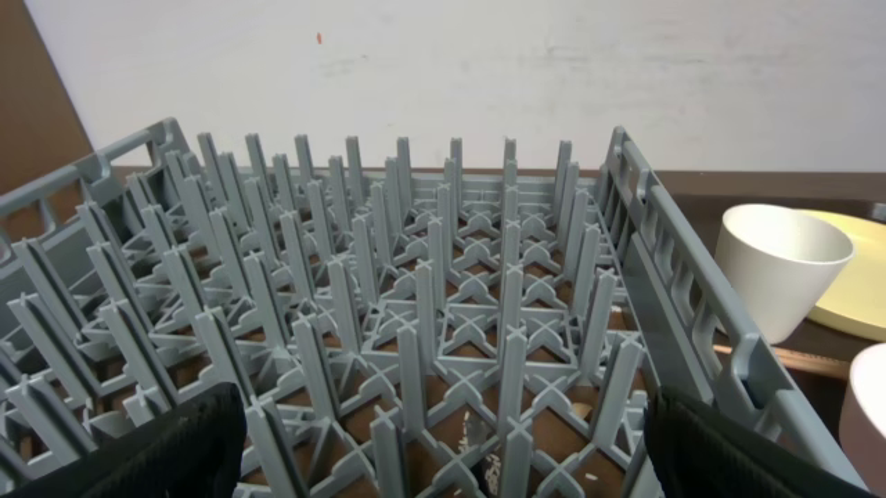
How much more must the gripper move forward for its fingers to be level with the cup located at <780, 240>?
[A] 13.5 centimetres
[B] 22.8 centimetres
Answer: B
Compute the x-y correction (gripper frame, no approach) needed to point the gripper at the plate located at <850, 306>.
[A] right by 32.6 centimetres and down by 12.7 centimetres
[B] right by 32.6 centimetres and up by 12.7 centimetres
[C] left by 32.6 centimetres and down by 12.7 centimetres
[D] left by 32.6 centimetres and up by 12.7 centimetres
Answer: A
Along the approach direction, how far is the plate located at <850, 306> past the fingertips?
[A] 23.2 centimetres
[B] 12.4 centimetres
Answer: A
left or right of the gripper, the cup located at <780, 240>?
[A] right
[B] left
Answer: A
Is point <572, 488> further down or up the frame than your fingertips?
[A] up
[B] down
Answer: B
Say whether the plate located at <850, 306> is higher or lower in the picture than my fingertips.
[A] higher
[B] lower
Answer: A
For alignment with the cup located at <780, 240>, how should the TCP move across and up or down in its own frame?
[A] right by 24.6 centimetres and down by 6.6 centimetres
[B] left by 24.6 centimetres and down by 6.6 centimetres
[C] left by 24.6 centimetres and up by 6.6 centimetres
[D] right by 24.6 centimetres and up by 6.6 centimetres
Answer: A
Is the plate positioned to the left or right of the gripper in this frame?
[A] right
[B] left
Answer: A
